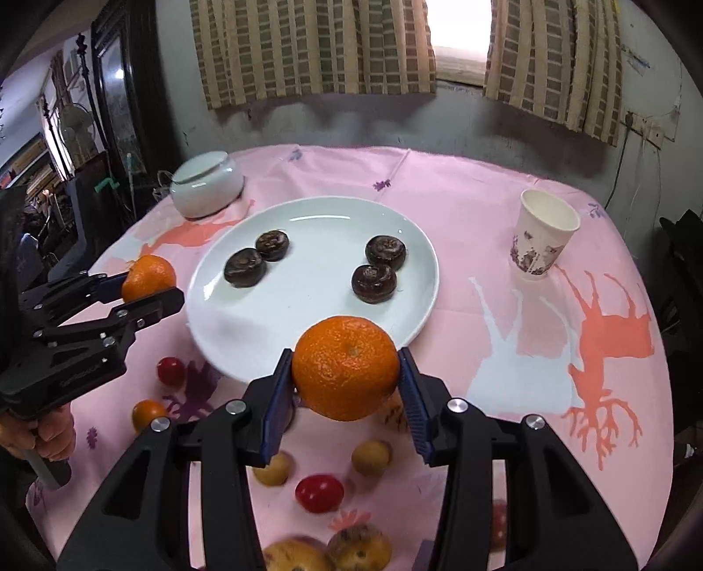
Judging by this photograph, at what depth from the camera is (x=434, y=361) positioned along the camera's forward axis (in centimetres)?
21.3

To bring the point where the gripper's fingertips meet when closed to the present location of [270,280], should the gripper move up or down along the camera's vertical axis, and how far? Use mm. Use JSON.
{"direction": "up", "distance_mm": 43}

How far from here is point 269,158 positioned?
521mm

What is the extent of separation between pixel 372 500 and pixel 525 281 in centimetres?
26.0

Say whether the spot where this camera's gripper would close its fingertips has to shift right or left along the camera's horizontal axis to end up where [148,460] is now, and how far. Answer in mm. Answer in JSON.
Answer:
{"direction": "left", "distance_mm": 59}

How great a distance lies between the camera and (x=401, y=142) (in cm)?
86.4

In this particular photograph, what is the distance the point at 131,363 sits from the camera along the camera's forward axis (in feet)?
0.747

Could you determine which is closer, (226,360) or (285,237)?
(226,360)

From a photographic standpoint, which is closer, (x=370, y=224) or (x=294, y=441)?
(x=294, y=441)

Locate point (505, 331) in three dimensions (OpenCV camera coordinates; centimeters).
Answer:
(14.7, 4.2, 22.0)

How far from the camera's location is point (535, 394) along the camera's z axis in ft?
0.567

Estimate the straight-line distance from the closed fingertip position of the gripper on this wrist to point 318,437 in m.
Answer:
0.096

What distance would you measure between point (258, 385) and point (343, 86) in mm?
814

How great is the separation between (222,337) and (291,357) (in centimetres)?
15.4

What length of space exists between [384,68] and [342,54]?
5.29 inches

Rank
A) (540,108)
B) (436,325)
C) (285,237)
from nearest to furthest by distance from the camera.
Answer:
1. (436,325)
2. (285,237)
3. (540,108)

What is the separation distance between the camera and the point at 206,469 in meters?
0.050

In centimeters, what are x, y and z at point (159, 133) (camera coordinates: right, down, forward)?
(-98.3, -79.9, 98.5)

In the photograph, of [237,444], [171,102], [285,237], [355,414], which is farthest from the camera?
[171,102]

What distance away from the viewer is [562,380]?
172 mm

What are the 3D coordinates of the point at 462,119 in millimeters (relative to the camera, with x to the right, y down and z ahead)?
(378, -555, 715)

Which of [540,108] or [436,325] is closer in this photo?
[436,325]

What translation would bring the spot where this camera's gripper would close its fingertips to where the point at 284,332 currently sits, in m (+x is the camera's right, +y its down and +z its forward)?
(-0.060, 0.005, 0.113)

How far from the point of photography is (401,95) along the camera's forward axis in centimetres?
73.2

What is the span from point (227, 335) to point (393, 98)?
897 mm

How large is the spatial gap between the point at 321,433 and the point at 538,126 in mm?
999

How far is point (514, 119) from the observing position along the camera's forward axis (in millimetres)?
631
